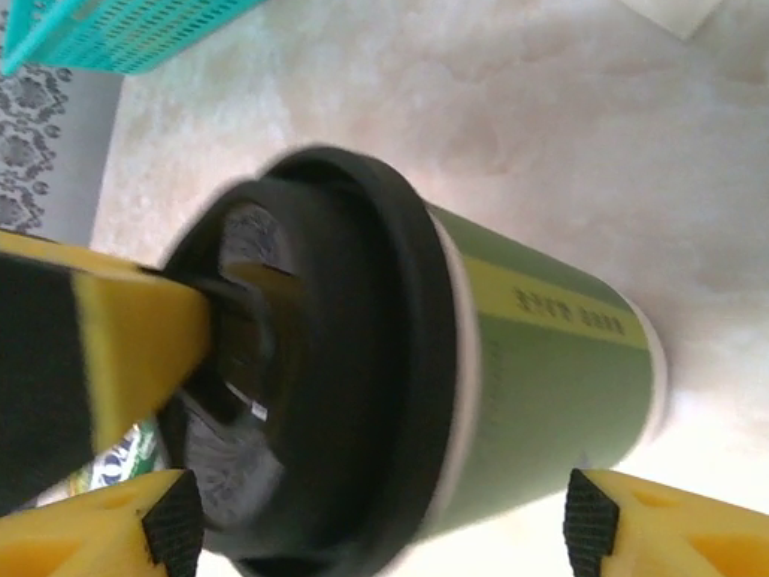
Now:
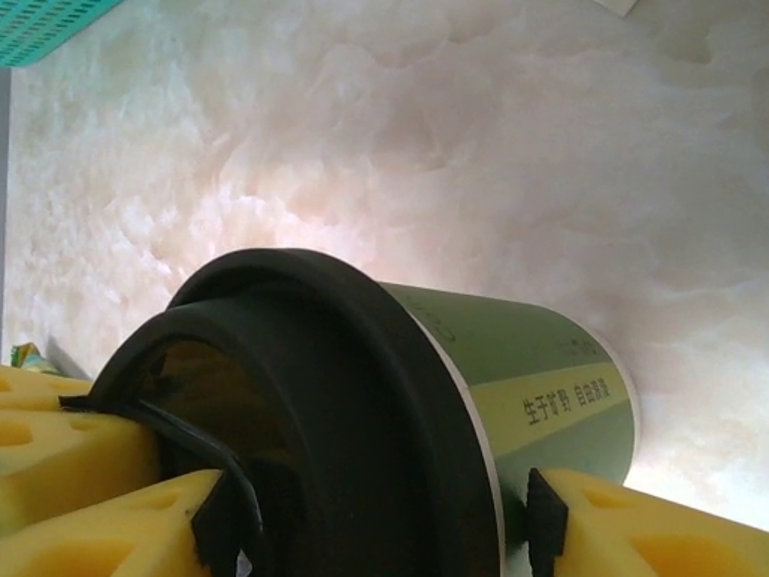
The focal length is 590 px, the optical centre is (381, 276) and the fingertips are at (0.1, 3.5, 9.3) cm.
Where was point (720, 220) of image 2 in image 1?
[764, 228]
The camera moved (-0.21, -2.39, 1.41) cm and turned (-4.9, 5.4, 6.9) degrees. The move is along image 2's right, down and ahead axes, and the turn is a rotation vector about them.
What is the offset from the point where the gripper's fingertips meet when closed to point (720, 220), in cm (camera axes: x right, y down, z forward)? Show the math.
Same point in image 1: (764, 228)
Lens distortion: small
With the camera's turn undone = (764, 228) rotated by (4.9, -5.4, -6.9) degrees = (683, 140)
Disparity in y = 140 - 220 = -80 px
Pixels from centre = 140 - 276 = -136 px
Depth = (focal length * move down - pixels from centre * move ahead) / disparity = (590 * (-2.39) - (-136) * 1.41) / (-80) = (-1410.1 - (-191.76)) / (-80) = -1218.34 / (-80) = 15.2 cm
Right of the camera = (x - centre x) * depth / focal length = (720 - 381) * 15.2 / 590 = 8.7 cm
Down from the camera = (y - centre y) * depth / focal length = (220 - 276) * 15.2 / 590 = -1.4 cm
From the fingertips = (right, down, depth) - fingertips = (8.7, -1.4, 15.2) - (0.1, 3.5, 9.3) = (8.6, -4.9, 5.9) cm
If I closed now, would that point be between the fingertips? no
